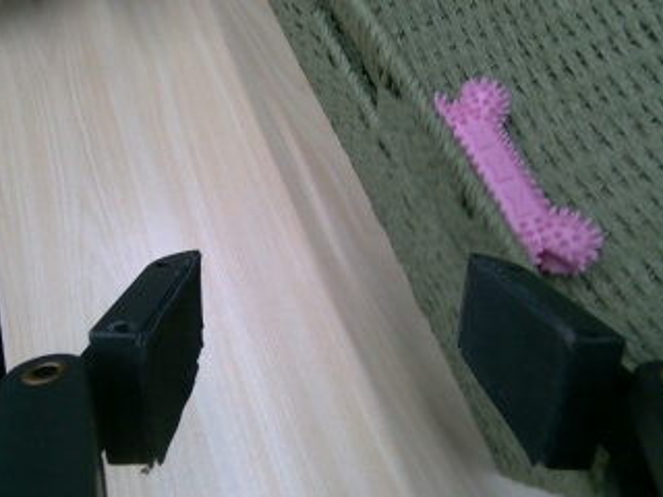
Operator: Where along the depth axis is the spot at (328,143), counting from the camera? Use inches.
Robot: 11.2in
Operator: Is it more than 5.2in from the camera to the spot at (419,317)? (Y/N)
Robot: Y
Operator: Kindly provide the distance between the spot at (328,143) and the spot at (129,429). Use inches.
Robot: 9.4in
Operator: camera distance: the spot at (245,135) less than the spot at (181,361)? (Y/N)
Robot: N
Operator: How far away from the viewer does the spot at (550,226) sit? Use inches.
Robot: 8.7in
